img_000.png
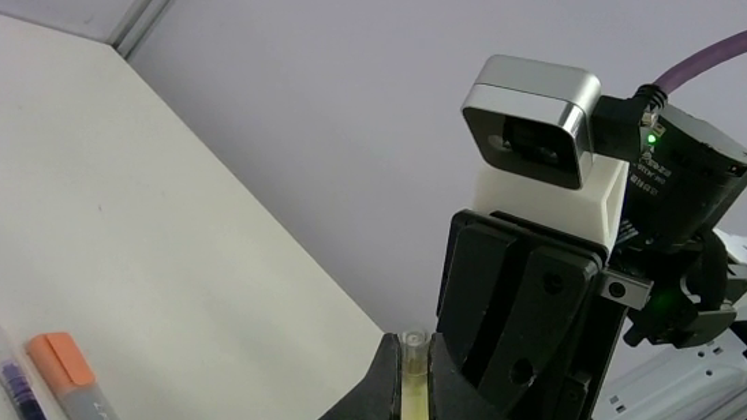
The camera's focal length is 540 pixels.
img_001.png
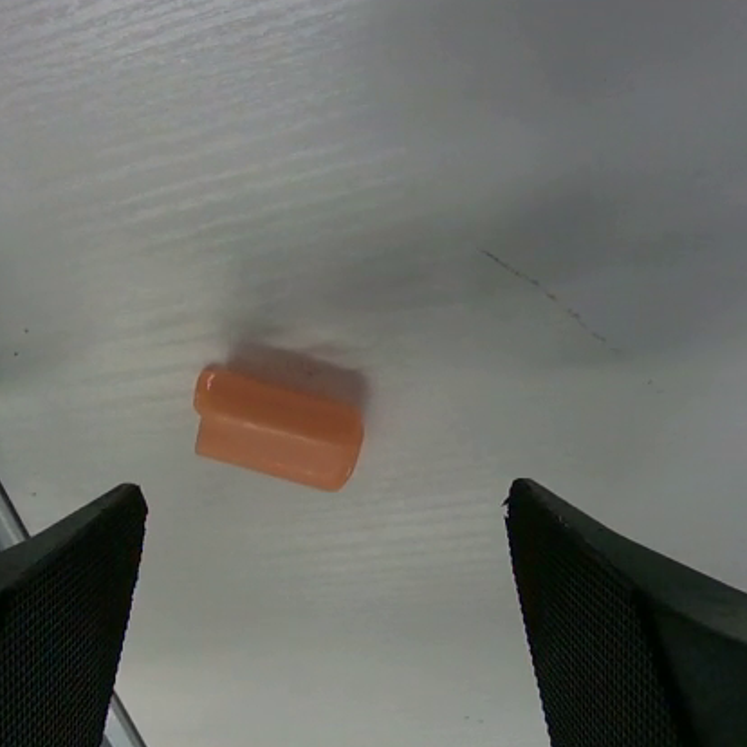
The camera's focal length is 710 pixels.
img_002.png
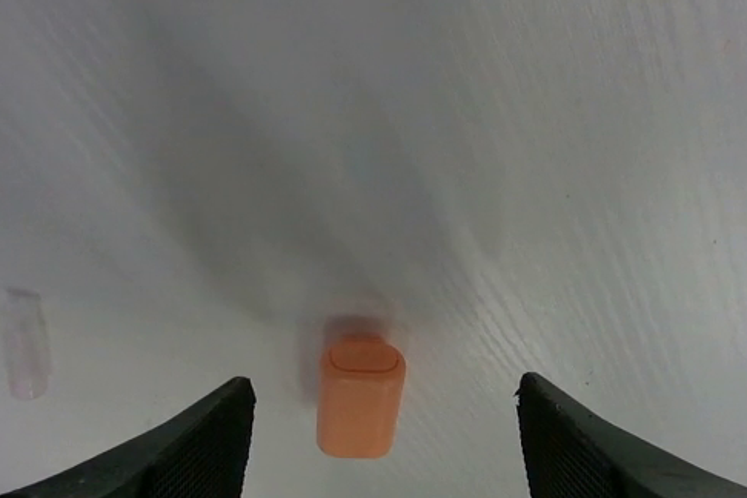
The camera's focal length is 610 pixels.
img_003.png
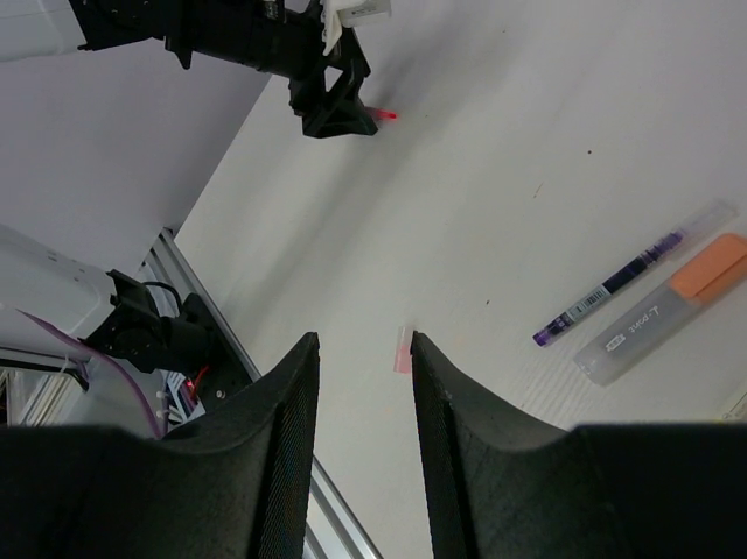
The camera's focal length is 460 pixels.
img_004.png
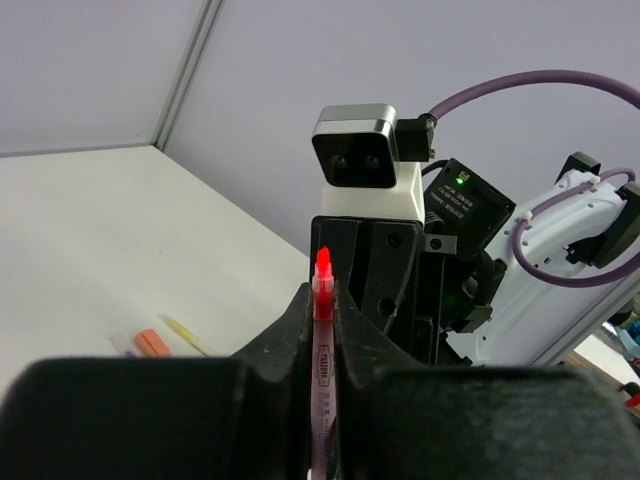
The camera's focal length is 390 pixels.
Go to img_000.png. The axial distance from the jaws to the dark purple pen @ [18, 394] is 65 millimeters.
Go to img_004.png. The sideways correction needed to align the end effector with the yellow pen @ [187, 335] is 181 millimeters to the left.
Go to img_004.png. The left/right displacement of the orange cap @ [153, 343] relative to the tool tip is 202 millimeters to the left.
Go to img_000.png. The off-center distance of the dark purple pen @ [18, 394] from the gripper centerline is 232 millimeters to the left.
